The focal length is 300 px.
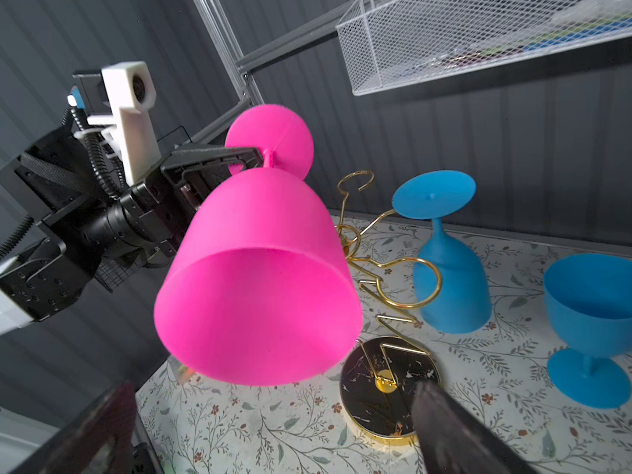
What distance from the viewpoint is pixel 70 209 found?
0.794 ft

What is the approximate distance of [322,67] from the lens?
676 millimetres

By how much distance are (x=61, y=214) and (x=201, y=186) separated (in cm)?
13.6

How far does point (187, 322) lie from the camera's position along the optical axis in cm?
11.4

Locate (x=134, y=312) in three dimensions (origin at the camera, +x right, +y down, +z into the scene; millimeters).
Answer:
(-474, 185, 712)

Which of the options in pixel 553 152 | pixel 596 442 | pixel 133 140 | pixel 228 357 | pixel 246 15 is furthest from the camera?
pixel 246 15

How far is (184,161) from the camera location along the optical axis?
22.5cm

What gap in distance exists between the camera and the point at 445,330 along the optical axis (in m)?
0.384

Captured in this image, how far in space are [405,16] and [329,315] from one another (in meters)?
0.452

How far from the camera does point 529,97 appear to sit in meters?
0.506

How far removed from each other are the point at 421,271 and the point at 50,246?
39.7 cm

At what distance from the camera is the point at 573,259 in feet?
1.244

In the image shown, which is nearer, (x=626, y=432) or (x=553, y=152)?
(x=626, y=432)

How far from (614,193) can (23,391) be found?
116.2cm

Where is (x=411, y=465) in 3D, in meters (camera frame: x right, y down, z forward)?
(0.123, 0.286, 0.424)

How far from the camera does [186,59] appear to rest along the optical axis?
2.342 feet

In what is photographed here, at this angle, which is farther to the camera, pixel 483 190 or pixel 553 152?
pixel 483 190

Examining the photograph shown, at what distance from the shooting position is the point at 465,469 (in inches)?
3.11

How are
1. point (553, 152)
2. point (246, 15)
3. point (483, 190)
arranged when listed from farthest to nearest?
point (246, 15) > point (483, 190) > point (553, 152)

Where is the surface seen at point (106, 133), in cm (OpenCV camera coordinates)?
(-16.9, -7.8, 21.5)

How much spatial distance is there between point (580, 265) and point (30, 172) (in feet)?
1.870

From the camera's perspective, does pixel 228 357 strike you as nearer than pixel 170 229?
Yes

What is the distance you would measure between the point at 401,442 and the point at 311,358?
1.291 ft
